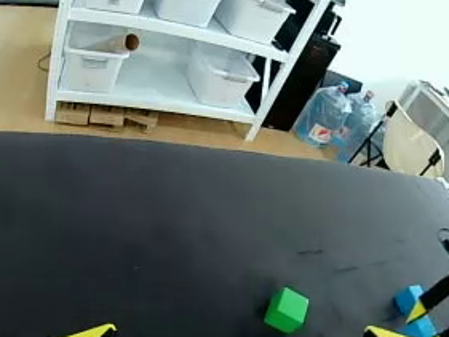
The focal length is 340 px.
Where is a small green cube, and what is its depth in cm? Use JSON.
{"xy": [290, 305], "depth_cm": 30.9}
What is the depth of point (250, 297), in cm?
33.3
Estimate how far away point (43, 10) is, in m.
2.137
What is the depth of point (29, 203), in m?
0.289
